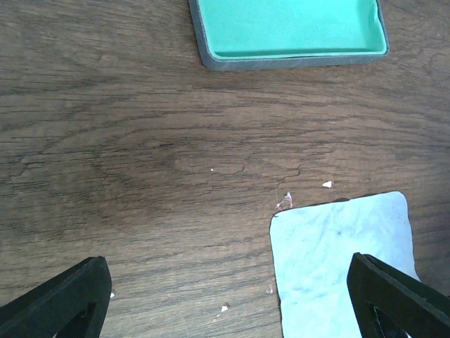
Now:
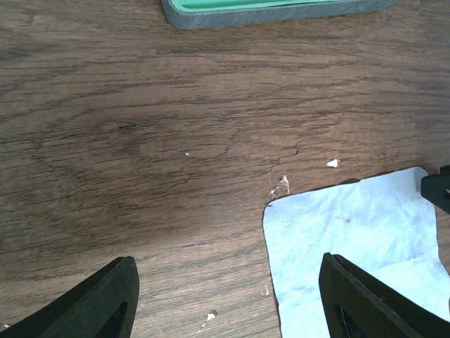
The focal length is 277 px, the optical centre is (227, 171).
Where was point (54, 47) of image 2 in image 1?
[115, 79]
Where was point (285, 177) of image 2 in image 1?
[288, 193]
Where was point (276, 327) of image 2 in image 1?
[278, 321]
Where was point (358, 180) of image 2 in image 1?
[348, 199]
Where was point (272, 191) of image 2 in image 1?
[278, 205]
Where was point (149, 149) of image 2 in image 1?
[182, 164]
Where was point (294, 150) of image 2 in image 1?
[296, 171]
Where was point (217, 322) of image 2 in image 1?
[229, 313]
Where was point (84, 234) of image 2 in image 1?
[126, 231]
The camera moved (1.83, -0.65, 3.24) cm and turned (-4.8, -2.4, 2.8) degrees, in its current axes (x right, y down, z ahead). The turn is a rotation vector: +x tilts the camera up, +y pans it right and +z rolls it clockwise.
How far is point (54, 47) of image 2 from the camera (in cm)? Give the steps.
Match in image 1: (115, 79)
Lens distortion: small
With the camera's turn undone = (115, 79) rotated by (4.8, 2.4, -2.8) degrees = (120, 60)
Parallax in x = 120 - 54 = 66 px
Pixels from centre = 120 - 227 = -107 px
Depth = (focal length · move right - pixels from centre · move ahead) / parallax = (277 · 1.83 - (-107) · 3.24) / 66 = (506.91 - (-346.68)) / 66 = 853.59 / 66 = 12.9 cm
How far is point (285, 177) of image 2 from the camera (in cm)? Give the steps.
Match in image 1: (288, 193)
Lens distortion: small
With the camera's turn undone = (288, 193) rotated by (4.8, 2.4, -2.8) degrees = (301, 167)
Parallax in x = 301 - 285 = 16 px
Pixels from centre = 301 - 227 = 74 px
Depth = (focal length · move right - pixels from centre · move ahead) / parallax = (277 · 1.83 - 74 · 3.24) / 16 = (506.91 - 239.76) / 16 = 267.15 / 16 = 16.7 cm
